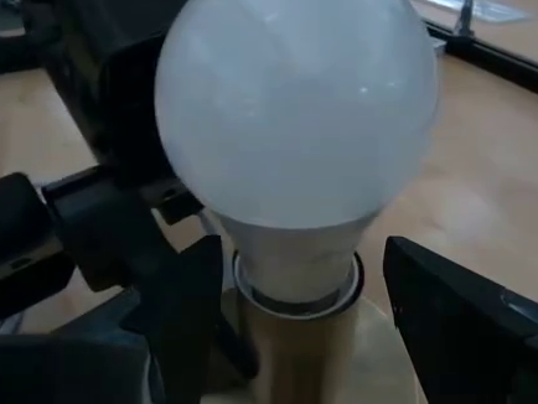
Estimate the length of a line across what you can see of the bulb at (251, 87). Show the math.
Actual span ≈ 5.4 cm
Endpoints: (169, 33), (402, 187)
Span in pixels = √((402 − 169)² + (187 − 33)²) = 279 px
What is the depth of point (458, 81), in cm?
41.4
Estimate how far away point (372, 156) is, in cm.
7.2
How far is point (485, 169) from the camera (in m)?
0.291
